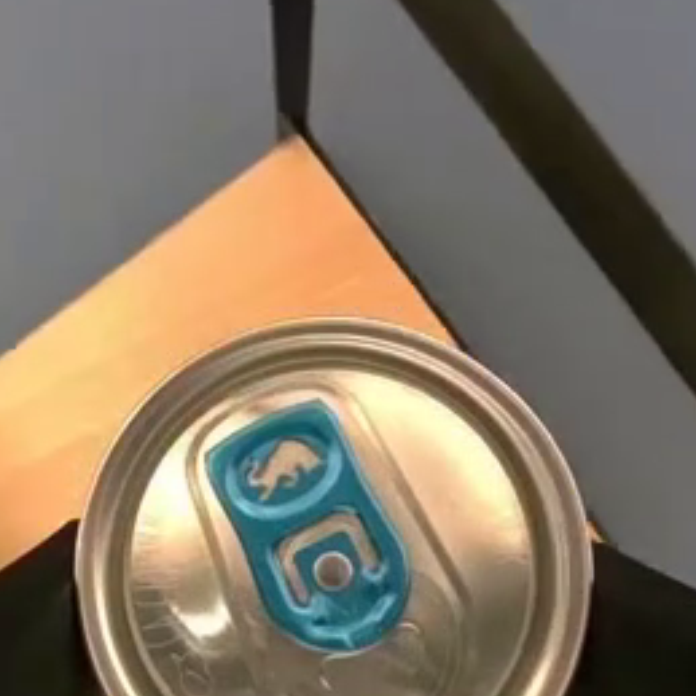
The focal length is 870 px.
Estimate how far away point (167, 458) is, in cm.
9.3
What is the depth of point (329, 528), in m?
0.091
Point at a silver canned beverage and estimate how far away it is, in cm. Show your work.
Position in the image: (334, 538)
Endpoints: (98, 667), (573, 488)
Size in pixels = sqrt((573 - 98)^2 + (667 - 488)^2) = 508 px
Real size: about 5.2 cm
Distance = focal length * real size / size in pixels = 870 * 5.2 / 508 = 8.9 cm
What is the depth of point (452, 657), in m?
0.089
